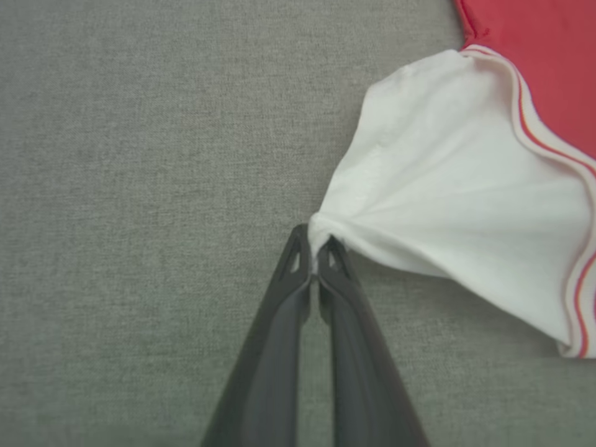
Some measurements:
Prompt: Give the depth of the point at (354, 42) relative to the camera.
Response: 16.0cm.

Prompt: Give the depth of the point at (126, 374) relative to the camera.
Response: 11.4cm.

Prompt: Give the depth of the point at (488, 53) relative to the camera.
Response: 15.4cm.

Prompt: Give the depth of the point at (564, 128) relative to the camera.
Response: 14.4cm.

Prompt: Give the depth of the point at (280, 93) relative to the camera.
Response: 14.9cm.

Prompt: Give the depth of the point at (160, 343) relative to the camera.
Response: 11.6cm.

